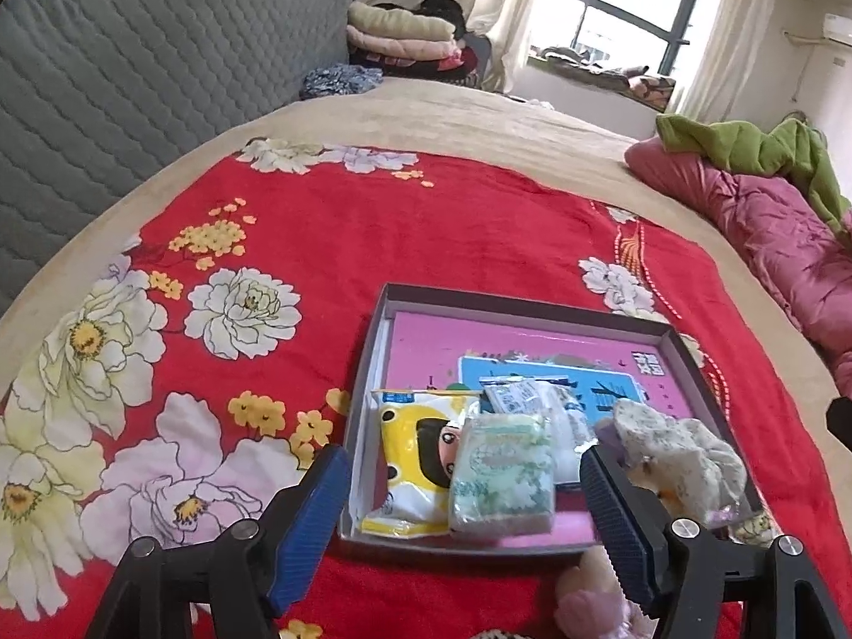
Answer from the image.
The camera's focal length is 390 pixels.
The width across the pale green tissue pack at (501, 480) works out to 2 in.
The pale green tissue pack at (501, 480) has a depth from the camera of 7 in.
